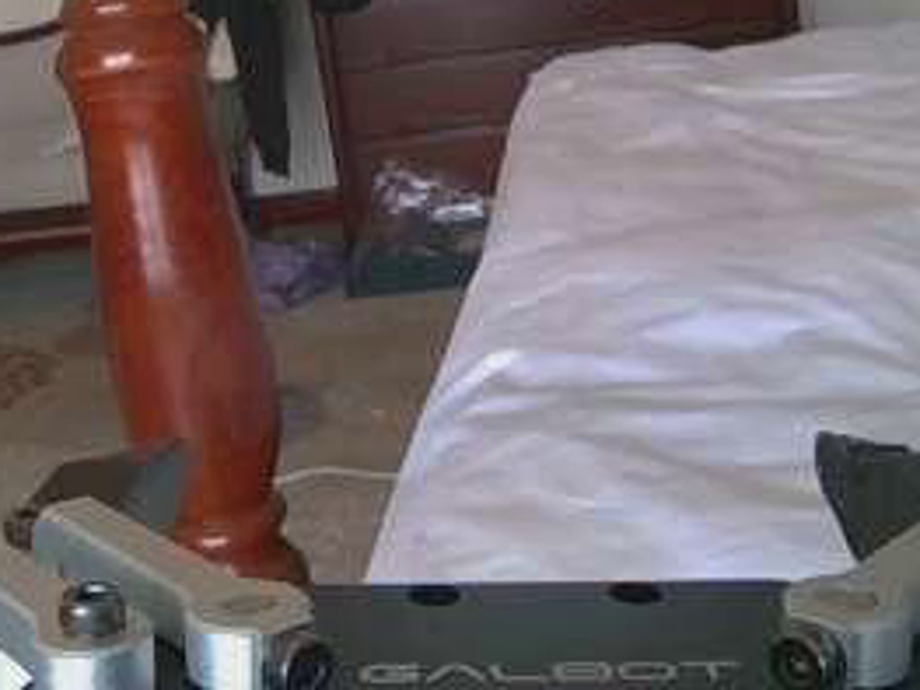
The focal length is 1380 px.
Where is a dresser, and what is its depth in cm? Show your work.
Location: (477, 5)
Edge pixels: (325, 69), (796, 5)
Apparent size = sqrt((796 - 325)**2 + (69 - 5)**2) = 475 px
Physical size ~ 114.5 cm
Distance from the camera = focal length * physical size / apparent size = 1380 * 114.5 / 475 = 332.7 cm
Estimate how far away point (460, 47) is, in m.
3.366
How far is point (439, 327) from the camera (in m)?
2.873
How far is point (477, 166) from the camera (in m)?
3.411
